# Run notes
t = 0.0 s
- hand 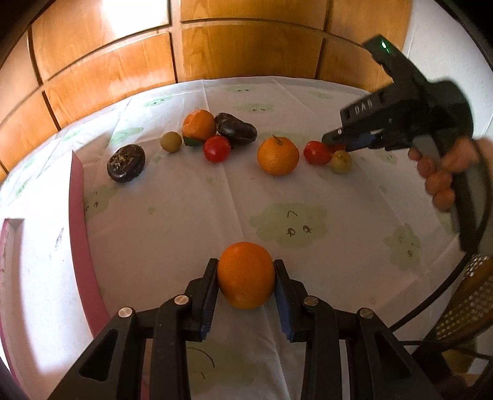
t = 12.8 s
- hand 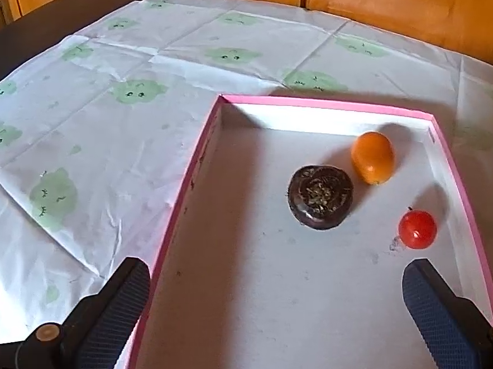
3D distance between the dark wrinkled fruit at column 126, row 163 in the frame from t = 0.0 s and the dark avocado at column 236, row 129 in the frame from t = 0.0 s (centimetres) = 11.6
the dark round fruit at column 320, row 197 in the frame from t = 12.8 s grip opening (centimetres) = 4.2
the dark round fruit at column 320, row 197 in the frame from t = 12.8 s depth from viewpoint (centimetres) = 21.0
